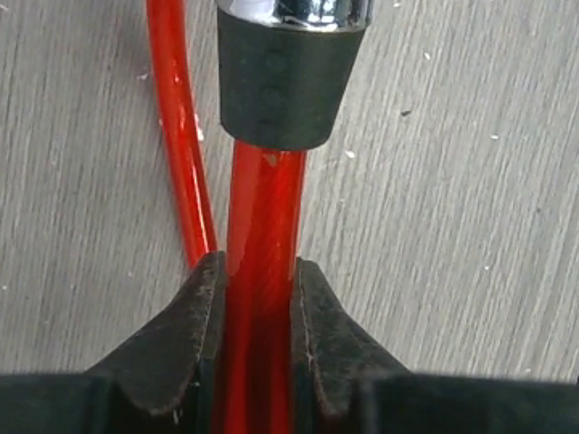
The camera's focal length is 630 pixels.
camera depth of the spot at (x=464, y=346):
27.9cm
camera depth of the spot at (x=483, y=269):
27.3cm
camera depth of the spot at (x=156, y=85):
23.3cm
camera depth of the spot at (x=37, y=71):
23.0cm
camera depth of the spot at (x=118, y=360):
8.5cm
